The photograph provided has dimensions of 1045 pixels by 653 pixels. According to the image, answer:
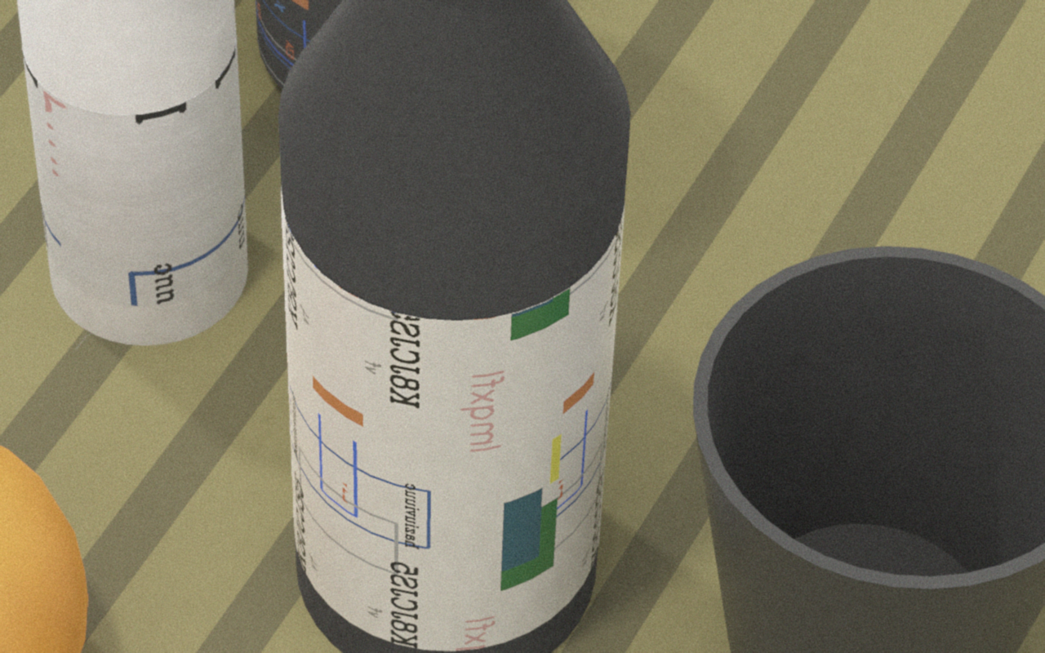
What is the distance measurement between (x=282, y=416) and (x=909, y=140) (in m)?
0.18

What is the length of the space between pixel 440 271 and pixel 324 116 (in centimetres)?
3.7

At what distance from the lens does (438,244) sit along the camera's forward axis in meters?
0.66

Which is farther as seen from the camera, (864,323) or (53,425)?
(53,425)

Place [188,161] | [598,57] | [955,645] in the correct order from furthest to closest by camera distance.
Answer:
[188,161] > [955,645] > [598,57]

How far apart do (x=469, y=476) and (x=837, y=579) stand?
79 millimetres

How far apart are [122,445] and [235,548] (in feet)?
0.13

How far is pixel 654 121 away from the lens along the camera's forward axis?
0.89m

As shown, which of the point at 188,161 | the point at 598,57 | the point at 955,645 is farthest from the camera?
the point at 188,161

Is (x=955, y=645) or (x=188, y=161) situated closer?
(x=955, y=645)

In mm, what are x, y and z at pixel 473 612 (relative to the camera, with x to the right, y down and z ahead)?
(-11, 62, 760)

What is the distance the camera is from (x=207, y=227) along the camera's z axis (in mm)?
817

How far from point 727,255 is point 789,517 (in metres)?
0.09

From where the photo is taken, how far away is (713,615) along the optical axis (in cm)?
79.6

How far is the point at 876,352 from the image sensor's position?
773mm

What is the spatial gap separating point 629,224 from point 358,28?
0.727 ft

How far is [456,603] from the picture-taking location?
0.76 meters

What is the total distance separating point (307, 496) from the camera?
2.482ft

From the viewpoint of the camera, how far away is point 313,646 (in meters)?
0.79

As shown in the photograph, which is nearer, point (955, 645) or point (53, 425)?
point (955, 645)

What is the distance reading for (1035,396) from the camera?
0.76 meters

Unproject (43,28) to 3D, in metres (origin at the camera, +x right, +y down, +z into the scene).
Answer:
(-0.105, -0.065, 0.769)

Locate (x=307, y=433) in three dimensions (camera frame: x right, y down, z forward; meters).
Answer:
(-0.045, 0.023, 0.737)
